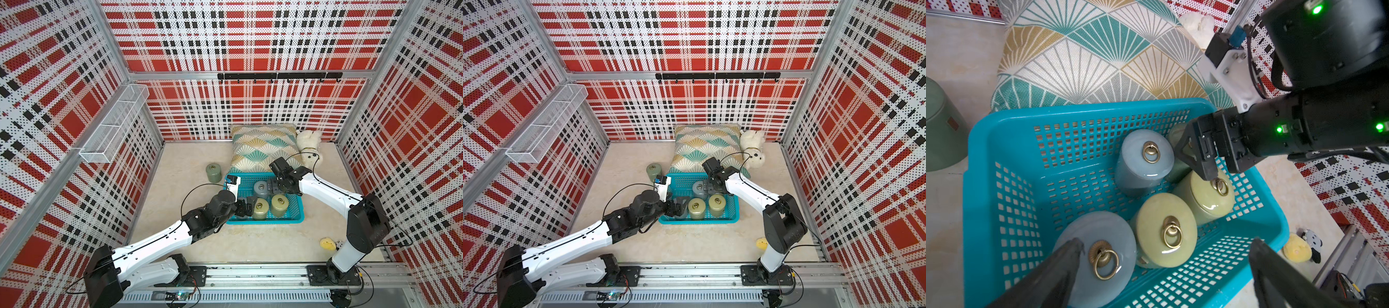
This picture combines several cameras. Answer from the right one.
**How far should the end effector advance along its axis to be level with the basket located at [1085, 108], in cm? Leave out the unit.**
16.7

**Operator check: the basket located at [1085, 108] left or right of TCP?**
left

